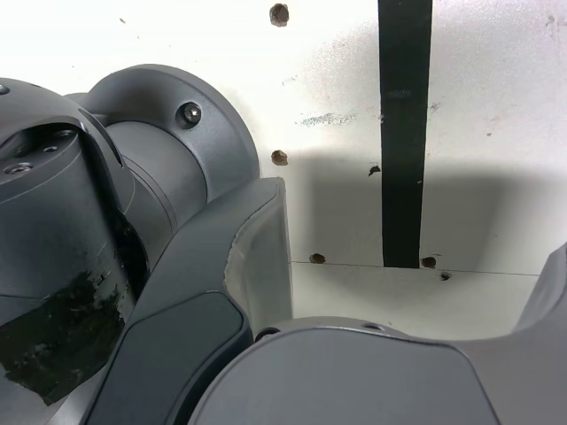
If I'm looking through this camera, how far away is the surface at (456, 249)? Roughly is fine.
It's 19 centimeters away.

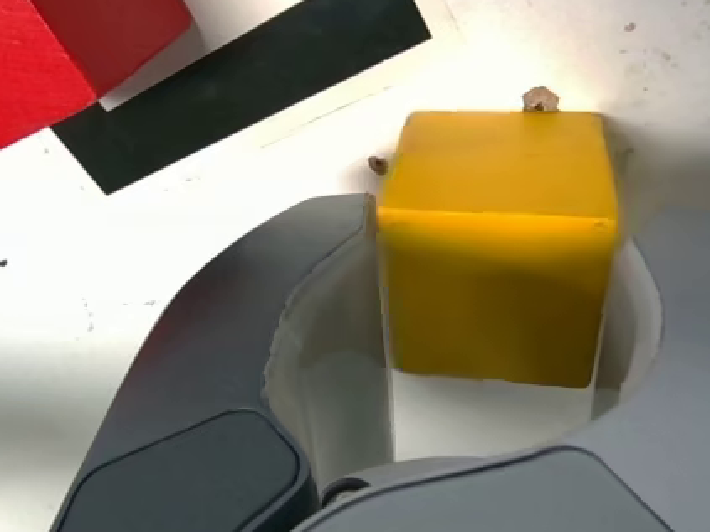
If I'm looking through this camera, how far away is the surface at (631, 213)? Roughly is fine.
It's 14 centimeters away.

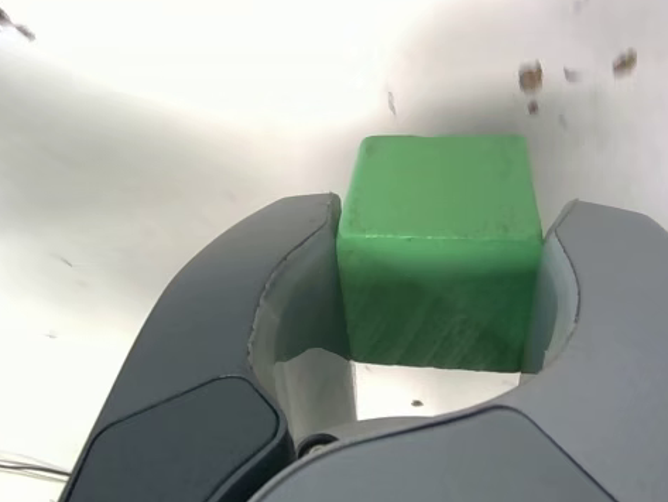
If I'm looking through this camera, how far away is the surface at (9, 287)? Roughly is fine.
It's 37 centimeters away.

